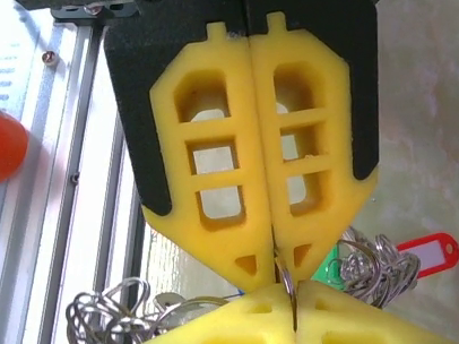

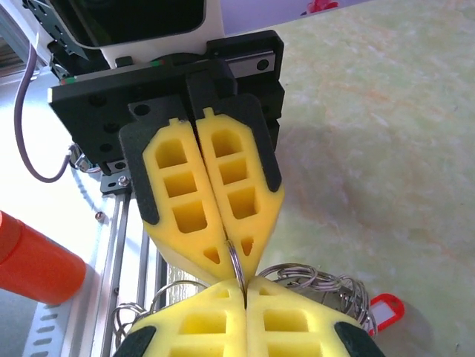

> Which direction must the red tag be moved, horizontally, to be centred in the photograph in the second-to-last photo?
left
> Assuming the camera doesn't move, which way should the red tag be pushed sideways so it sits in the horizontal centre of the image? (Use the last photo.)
left
